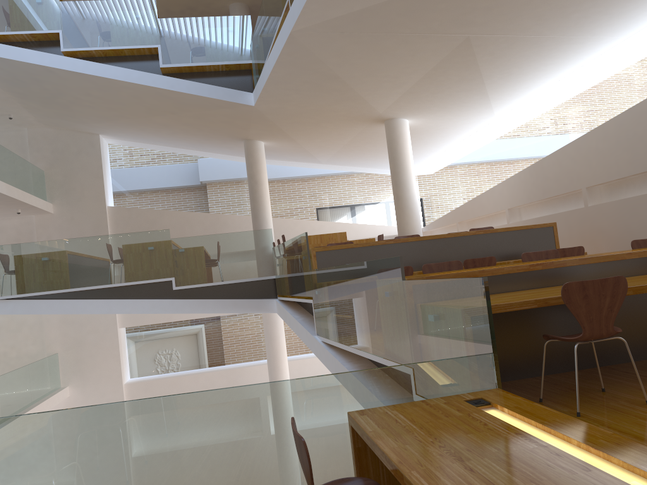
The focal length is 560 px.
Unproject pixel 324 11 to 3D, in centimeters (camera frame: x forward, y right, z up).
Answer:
(561, 1, 232)

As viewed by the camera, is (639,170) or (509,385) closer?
(509,385)

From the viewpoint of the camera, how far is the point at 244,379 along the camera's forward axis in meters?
13.2

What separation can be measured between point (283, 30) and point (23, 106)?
7.45 meters

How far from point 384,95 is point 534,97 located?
7.82 ft

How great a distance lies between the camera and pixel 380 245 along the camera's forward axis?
266 inches

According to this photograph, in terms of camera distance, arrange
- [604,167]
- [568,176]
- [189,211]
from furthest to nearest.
[189,211]
[568,176]
[604,167]

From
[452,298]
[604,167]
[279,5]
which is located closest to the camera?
[452,298]

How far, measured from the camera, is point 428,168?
45.0 ft

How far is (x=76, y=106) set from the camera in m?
10.8

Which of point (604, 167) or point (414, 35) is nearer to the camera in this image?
point (414, 35)

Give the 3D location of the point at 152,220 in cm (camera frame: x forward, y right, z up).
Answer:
(1315, -401, 51)

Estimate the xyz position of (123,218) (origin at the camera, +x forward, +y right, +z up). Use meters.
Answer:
(13.05, -4.66, 0.57)

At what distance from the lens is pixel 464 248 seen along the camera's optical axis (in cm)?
693

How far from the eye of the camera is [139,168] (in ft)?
44.0

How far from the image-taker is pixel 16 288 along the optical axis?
842 centimetres

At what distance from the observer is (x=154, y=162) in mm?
13496

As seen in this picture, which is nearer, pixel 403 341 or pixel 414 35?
pixel 403 341

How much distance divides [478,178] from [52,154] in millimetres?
9428

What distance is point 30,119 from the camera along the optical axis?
40.0 feet

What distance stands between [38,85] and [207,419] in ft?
30.1

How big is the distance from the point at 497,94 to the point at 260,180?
5.21 m

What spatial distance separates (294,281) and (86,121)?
6973 millimetres
